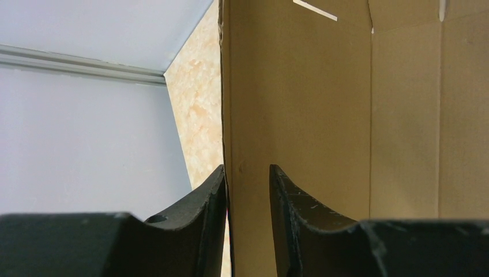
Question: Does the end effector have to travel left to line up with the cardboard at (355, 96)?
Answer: No.

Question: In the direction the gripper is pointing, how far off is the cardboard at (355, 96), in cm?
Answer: Roughly 11.1cm.

